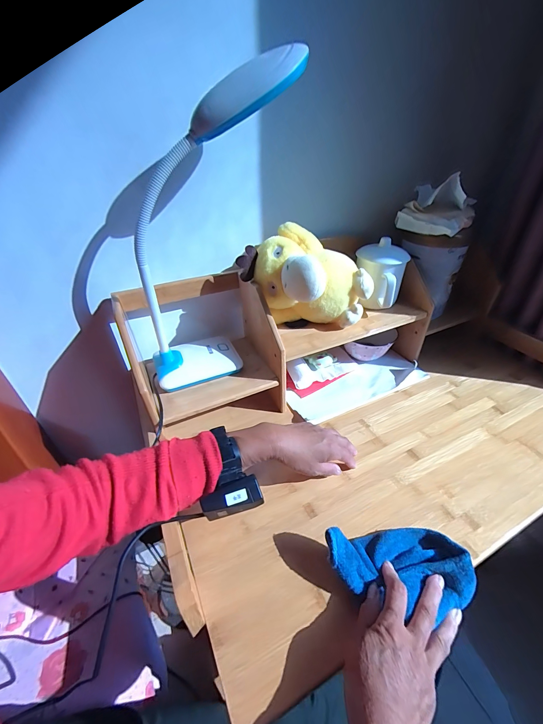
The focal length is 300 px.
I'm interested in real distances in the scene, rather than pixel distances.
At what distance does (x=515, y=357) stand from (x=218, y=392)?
26.57 inches

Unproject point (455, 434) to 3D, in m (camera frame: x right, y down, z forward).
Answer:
(0.315, 0.124, 0.507)

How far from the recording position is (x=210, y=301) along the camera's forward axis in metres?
0.556

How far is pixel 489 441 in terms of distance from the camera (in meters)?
0.495

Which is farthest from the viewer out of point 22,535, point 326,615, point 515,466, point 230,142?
point 515,466

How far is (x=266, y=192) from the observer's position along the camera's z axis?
22.09 inches

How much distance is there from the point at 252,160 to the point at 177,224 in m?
0.158

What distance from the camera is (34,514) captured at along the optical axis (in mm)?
256

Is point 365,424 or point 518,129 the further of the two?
point 518,129

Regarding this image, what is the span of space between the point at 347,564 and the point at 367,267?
471mm

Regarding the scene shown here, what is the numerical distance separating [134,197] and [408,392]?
590 millimetres

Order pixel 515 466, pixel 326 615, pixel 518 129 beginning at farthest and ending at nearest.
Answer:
pixel 518 129 > pixel 515 466 > pixel 326 615

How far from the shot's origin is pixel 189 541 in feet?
1.241

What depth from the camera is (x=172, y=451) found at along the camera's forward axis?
0.348 meters

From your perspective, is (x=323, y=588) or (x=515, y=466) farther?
(x=515, y=466)

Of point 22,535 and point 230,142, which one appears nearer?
point 22,535

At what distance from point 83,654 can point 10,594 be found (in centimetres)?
16.7

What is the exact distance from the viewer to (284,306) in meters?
0.515

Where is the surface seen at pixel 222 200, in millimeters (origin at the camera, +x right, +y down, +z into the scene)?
(-82, -273, 498)

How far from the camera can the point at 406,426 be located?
521 mm

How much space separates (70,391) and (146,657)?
0.458m

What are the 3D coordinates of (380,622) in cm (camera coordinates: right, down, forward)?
(10.4, 24.9, 28.3)

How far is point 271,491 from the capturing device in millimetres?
431
